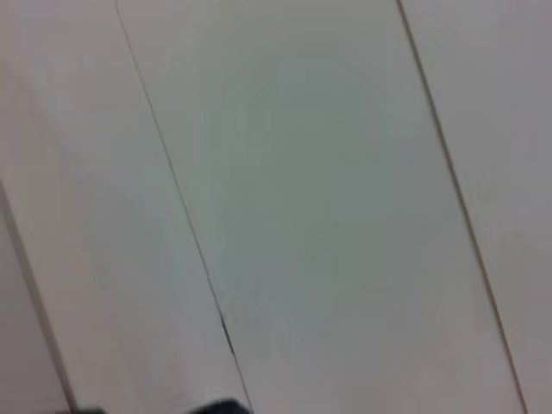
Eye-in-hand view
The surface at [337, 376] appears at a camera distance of 55 cm.
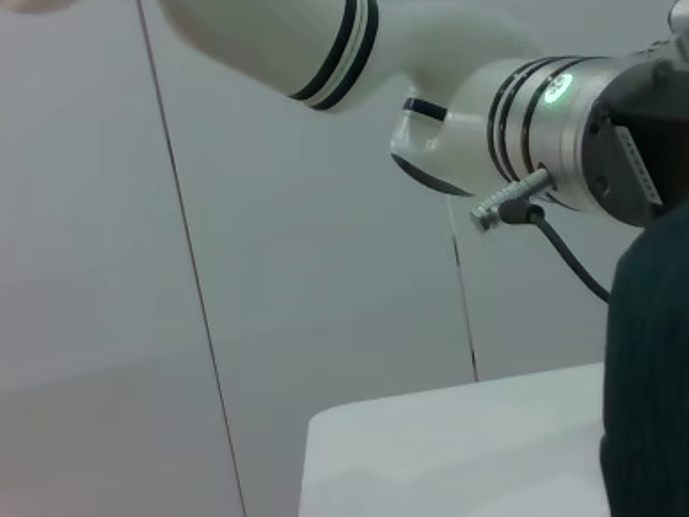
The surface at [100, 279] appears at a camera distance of 155 cm.
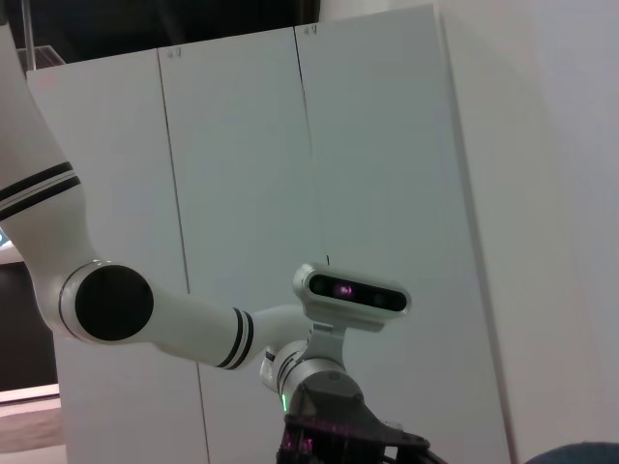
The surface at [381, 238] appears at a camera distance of 148 cm.
